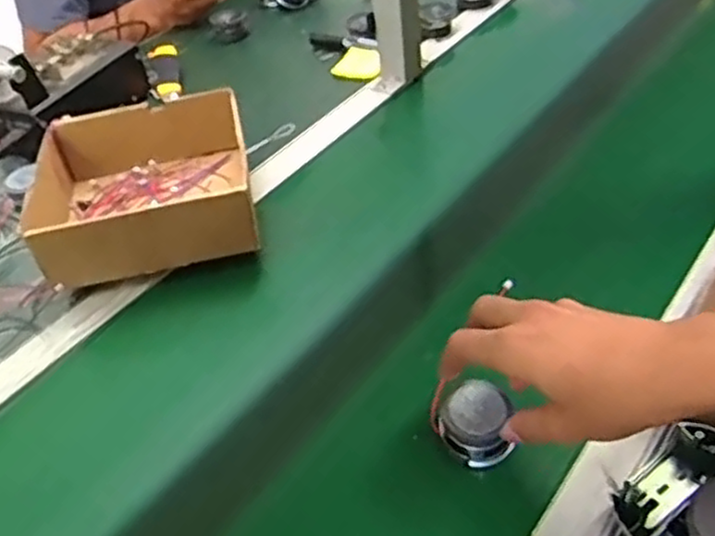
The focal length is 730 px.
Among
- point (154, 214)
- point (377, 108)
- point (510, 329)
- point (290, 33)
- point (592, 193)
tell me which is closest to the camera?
point (510, 329)

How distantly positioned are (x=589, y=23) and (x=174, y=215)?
1.184m

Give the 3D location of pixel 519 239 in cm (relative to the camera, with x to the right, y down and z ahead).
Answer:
(18.4, -3.3, 82.9)

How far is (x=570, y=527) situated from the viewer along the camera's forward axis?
18.40 inches

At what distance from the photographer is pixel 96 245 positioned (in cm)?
63.6

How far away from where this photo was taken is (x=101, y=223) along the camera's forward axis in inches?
24.73

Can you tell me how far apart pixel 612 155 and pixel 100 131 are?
0.539m

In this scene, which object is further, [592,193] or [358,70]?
[358,70]

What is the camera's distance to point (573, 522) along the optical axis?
46.9cm

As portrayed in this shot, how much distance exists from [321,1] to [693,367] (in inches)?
37.92

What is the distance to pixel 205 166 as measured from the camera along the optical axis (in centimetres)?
78.2

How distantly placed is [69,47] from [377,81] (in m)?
0.385

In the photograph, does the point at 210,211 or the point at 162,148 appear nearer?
the point at 210,211

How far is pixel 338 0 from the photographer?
1.121m

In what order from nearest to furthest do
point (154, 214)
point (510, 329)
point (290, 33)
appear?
point (510, 329) < point (154, 214) < point (290, 33)

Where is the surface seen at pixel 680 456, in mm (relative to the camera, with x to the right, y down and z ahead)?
(211, 123, 479)

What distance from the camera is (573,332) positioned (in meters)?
0.392

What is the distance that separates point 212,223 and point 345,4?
57.1 centimetres

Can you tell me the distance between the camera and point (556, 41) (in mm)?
1540

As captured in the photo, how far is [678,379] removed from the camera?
0.366m

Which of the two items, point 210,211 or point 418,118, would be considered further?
point 418,118

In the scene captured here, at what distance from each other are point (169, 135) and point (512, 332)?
510 mm

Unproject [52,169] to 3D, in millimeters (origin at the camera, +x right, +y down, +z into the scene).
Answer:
(-312, -100, 741)
